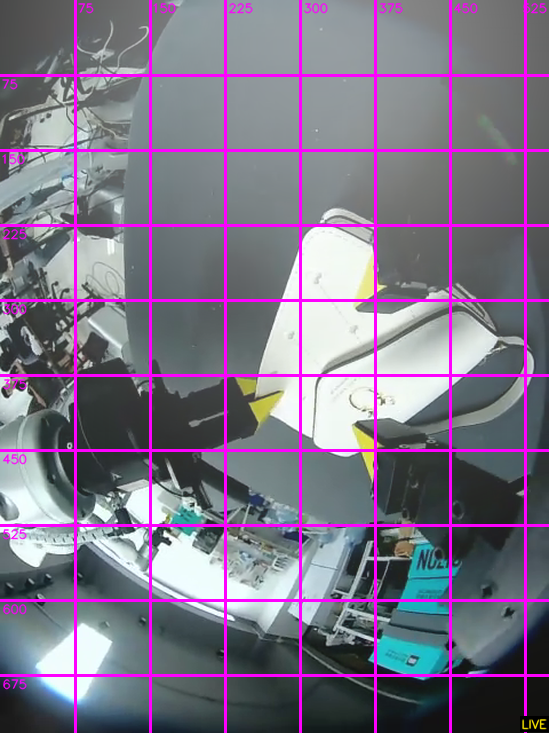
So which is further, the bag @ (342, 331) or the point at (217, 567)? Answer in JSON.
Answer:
{"estimate": "point at (217, 567)"}
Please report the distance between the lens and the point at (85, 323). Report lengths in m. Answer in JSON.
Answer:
{"estimate_m": 2.130}
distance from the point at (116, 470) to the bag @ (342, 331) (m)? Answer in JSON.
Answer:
{"estimate_m": 0.157}
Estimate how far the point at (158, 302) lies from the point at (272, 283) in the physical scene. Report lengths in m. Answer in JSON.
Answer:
{"estimate_m": 0.166}
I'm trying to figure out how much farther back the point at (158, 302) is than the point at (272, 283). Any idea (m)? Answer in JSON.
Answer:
{"estimate_m": 0.079}
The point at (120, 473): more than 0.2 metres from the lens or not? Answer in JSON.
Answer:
{"estimate": false}
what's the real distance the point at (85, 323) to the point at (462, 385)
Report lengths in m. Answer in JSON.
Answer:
{"estimate_m": 3.079}
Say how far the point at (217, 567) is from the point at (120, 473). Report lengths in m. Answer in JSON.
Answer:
{"estimate_m": 4.960}
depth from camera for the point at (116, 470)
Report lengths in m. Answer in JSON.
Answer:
{"estimate_m": 0.105}
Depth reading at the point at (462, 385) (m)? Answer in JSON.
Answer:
{"estimate_m": 0.178}
